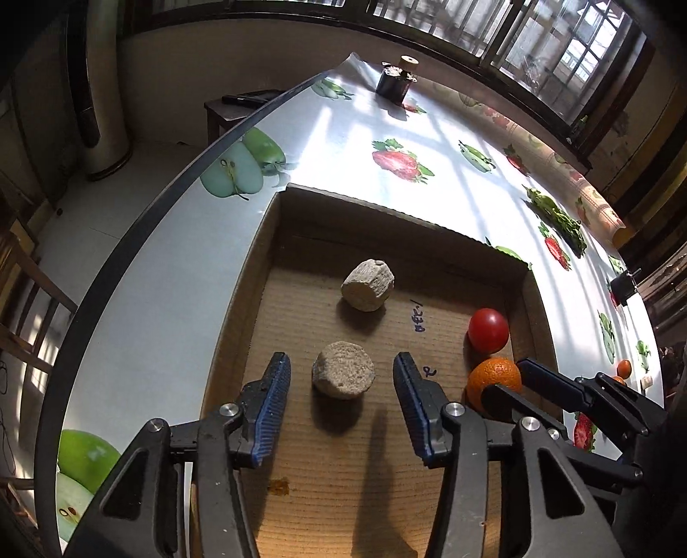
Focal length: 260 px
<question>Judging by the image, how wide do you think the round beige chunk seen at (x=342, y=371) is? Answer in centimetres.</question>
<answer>roughly 2.8 centimetres</answer>
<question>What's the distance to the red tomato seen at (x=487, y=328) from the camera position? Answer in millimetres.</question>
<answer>152 millimetres.</answer>
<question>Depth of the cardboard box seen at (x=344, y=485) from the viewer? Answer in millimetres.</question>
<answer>Roughly 106 millimetres from the viewpoint.</answer>
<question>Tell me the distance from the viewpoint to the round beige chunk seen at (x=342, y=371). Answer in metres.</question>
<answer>I'd say 0.115 metres.</answer>
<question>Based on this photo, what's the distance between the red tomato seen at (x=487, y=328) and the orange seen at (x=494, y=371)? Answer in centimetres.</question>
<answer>Roughly 3.2 centimetres in a straight line.</answer>
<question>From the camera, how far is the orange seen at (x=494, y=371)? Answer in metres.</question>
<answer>The camera is 0.128 metres from the orange seen at (x=494, y=371).</answer>
